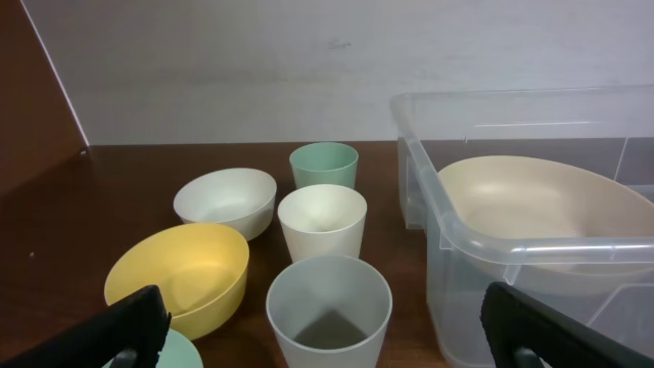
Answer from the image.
> what sideways move puts the gripper in line with the container at x=582, y=128?
30.5cm right
> Could you estimate how far the bowl at x=189, y=260 is from the fingertips of the gripper?
28.9cm
> Give the lateral move that would center the gripper on the white cup at x=321, y=211.
0.7cm left
> fingertips to the white cup at x=321, y=211, forward component along the gripper's axis only?
21.5cm
> Is the gripper going to be short of the green cup at x=323, y=162 even after moving 66cm in the direction it points? (Y/N)
N
> Depth to the container at x=582, y=128, please.
39.4cm
